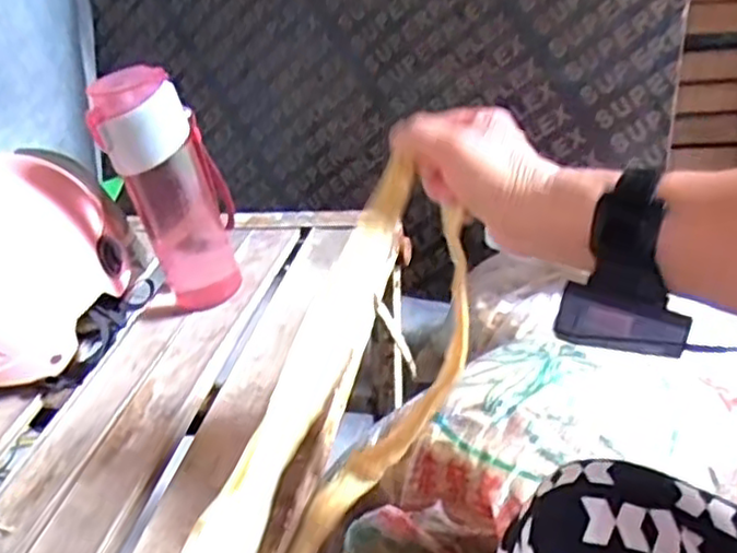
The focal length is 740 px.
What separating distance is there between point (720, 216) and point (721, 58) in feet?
4.727

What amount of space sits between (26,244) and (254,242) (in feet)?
0.837

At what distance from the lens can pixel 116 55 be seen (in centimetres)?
167.9

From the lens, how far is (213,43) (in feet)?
4.898

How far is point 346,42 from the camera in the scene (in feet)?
4.395

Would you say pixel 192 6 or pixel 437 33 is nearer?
pixel 437 33

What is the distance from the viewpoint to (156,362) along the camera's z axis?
648mm

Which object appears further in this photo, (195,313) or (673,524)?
(195,313)

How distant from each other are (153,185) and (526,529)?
1.374ft

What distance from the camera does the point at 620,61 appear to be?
3.905 ft

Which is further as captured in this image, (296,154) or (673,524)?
(296,154)

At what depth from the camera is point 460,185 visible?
1.448ft

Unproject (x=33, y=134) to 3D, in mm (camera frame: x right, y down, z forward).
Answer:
(-711, -300, 1563)

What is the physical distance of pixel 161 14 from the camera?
5.125 ft

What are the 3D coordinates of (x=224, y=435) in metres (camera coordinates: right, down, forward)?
(-0.111, 0.123, 0.571)

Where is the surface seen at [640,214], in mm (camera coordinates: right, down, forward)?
(143, -33, 388)

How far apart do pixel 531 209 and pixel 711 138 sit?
4.772ft

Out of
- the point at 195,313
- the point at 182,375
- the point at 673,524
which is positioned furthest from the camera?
the point at 195,313

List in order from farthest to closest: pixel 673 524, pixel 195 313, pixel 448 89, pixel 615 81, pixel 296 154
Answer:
1. pixel 296 154
2. pixel 448 89
3. pixel 615 81
4. pixel 195 313
5. pixel 673 524

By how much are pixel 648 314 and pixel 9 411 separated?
20.46 inches

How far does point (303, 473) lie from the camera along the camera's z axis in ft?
1.754

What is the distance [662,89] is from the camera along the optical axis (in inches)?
46.29

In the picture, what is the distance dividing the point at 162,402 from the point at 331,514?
0.571 feet
